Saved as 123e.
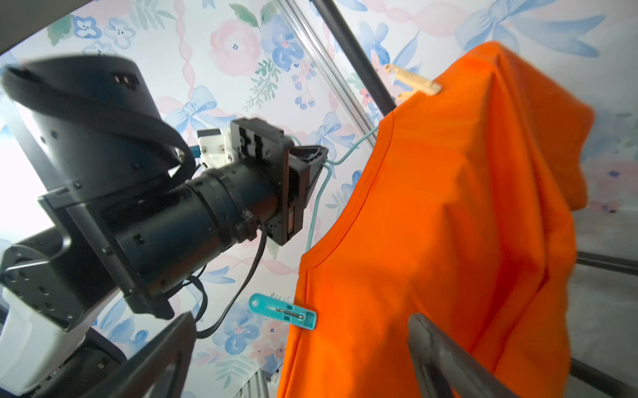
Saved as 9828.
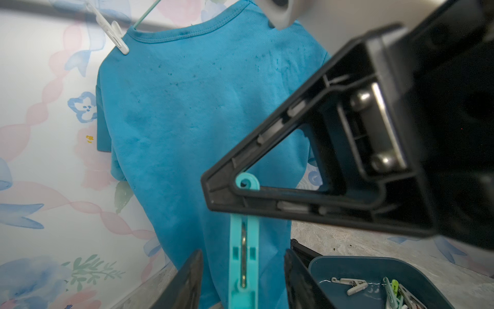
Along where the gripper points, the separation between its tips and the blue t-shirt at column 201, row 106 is 23.3 centimeters.
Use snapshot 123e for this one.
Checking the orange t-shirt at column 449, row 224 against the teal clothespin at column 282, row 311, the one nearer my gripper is the teal clothespin.
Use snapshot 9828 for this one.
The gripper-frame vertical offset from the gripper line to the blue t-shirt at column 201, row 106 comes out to 2.8 centimeters up.
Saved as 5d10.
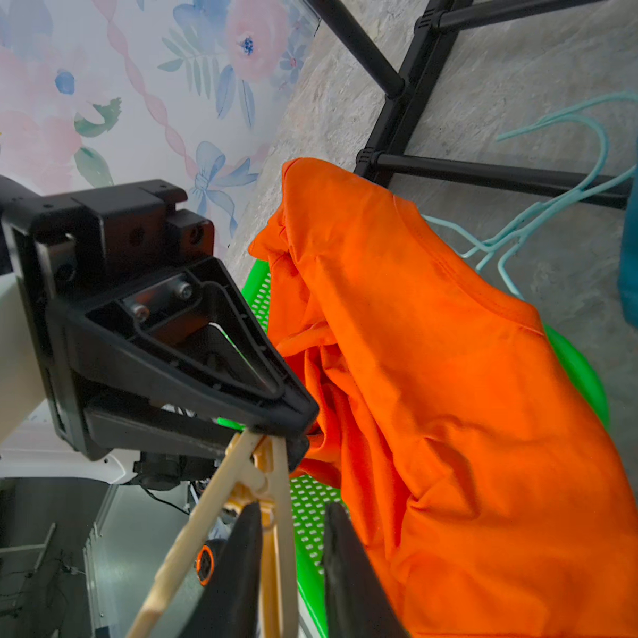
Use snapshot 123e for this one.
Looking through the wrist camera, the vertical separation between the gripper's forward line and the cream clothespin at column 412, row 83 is 8.5 centimeters up.
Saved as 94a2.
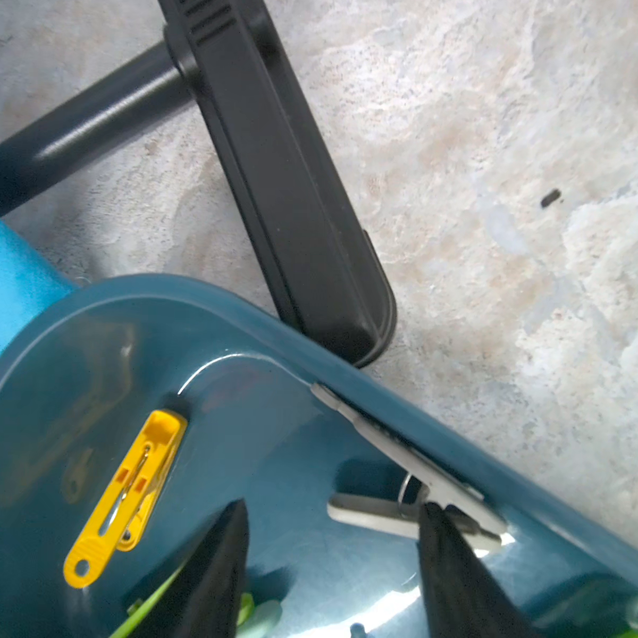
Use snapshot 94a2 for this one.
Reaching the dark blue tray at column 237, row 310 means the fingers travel 2.4 centimeters to the left, 5.3 centimeters up and 1.2 centimeters forward.
